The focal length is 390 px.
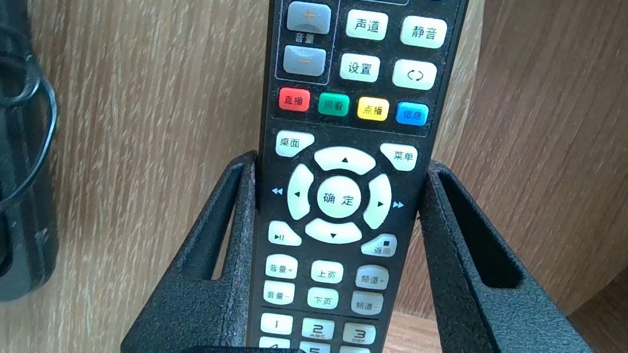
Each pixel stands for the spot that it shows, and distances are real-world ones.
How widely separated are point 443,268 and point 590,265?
237 millimetres

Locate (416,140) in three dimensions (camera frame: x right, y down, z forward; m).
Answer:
(0.027, -0.010, 0.104)

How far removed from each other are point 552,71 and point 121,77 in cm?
23.2

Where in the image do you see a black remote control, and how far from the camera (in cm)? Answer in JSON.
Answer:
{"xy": [362, 69], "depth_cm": 9.9}

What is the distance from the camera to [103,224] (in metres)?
0.156

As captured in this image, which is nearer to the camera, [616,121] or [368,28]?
[368,28]

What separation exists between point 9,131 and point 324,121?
9.8 cm

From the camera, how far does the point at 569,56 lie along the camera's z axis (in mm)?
227

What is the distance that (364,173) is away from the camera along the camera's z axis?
10.7 cm

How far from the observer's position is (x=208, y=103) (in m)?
0.143

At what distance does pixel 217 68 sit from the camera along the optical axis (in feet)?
0.457

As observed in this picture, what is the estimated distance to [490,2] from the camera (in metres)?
0.220

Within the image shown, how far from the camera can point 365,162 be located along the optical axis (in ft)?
0.347

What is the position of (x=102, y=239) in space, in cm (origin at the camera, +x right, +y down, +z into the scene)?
(-8.8, 2.6, 15.7)

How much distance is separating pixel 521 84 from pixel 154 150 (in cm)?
21.0

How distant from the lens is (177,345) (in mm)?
62

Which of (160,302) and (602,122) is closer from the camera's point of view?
(160,302)

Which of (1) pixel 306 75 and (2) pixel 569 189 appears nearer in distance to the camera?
(1) pixel 306 75
